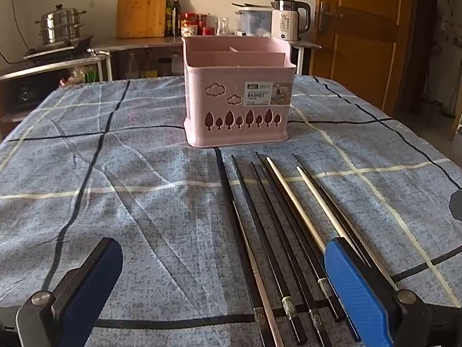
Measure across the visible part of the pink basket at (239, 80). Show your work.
Physical size ≈ 14.3 cm
Edges: (185, 92), (291, 91)
Apparent size = sqrt((291 - 185)^2 + (92 - 91)^2) = 106 px
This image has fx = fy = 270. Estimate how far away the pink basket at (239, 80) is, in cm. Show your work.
Distance from the camera = focal length * physical size / apparent size = 270 * 14.3 / 106 = 36.4 cm
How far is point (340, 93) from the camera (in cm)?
62.0
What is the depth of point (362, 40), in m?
1.45
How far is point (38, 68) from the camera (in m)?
1.08
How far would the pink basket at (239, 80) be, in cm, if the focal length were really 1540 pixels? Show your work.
Distance from the camera = focal length * physical size / apparent size = 1540 * 14.3 / 106 = 207.8 cm
